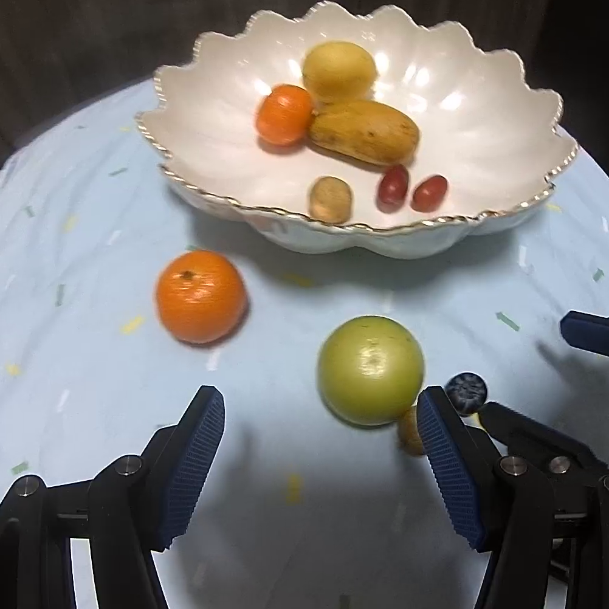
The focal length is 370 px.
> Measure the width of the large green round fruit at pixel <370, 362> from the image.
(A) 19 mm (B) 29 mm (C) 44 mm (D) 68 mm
C
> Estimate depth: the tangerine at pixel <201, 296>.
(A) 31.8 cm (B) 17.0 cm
B
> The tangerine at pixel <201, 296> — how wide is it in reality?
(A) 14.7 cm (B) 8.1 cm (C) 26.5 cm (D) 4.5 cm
D
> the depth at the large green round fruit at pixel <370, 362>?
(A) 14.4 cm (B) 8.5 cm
A
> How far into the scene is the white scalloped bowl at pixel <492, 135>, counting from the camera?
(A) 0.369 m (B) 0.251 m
B
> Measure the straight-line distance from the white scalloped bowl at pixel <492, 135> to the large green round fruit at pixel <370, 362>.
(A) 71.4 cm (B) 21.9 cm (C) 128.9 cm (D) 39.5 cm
B
